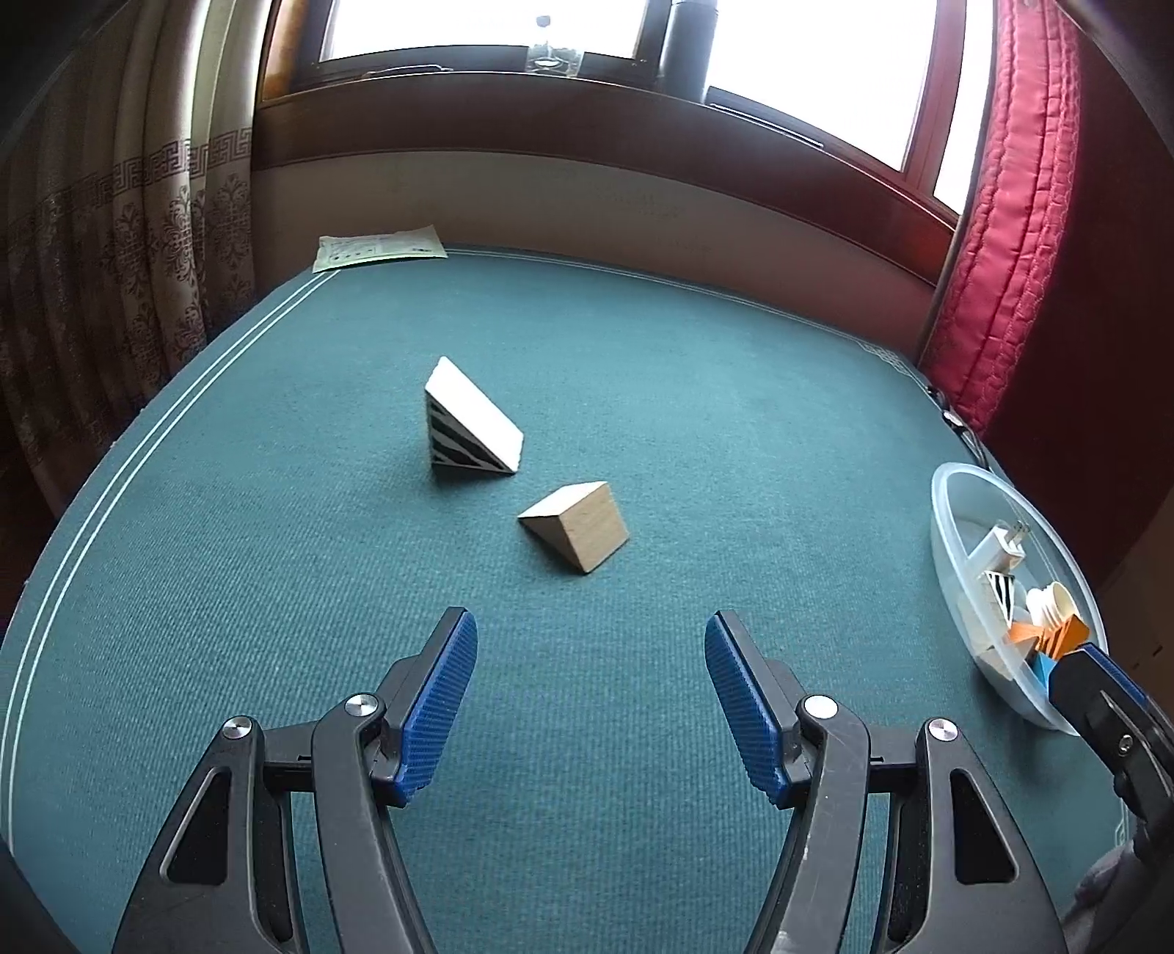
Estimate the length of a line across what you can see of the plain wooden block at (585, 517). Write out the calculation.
Actual span ≈ 3.3 cm
Edge pixels: (551, 546), (612, 496)
Span in pixels = √((612 − 551)² + (546 − 496)²) = 79 px
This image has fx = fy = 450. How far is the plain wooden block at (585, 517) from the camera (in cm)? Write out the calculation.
Depth = focal length × actual span / span in pixels = 450 × 3.3 / 79 = 18.8 cm
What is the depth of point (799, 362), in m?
0.382
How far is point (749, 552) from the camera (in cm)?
20.2
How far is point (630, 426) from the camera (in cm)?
25.3
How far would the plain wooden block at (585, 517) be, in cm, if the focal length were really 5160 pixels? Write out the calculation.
Depth = focal length × actual span / span in pixels = 5160 × 3.3 / 79 = 215.5 cm
